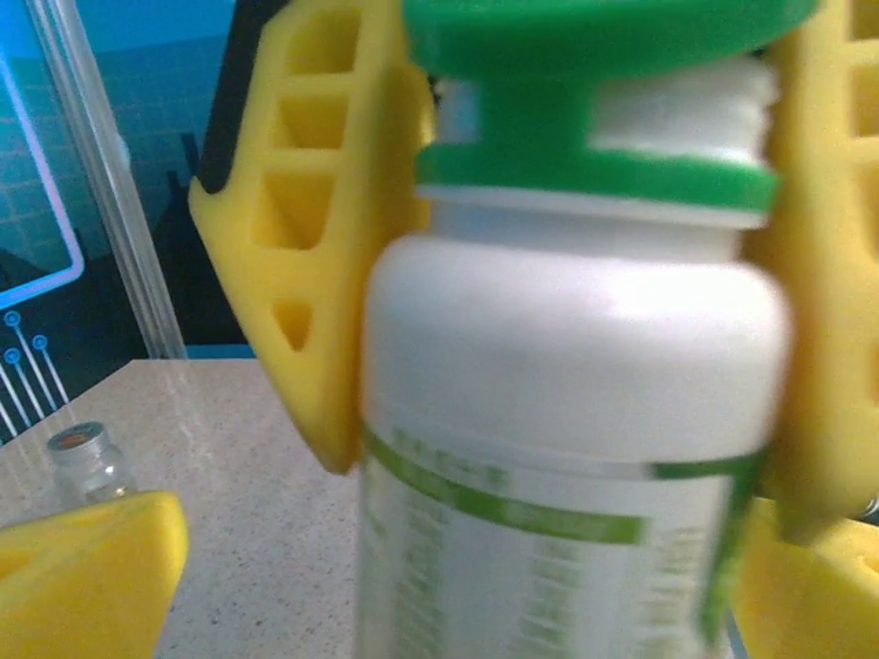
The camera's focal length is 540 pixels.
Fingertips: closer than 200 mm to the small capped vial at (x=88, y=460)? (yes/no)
no
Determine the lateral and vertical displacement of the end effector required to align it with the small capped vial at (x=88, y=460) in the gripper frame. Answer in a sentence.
The sideways and vertical offset from the gripper's axis to the small capped vial at (x=88, y=460) is 27.4 cm to the left and 20.0 cm down.
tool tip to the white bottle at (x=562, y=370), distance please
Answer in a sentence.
Right now, the white bottle at (x=562, y=370) is 5.7 cm from the gripper tips.
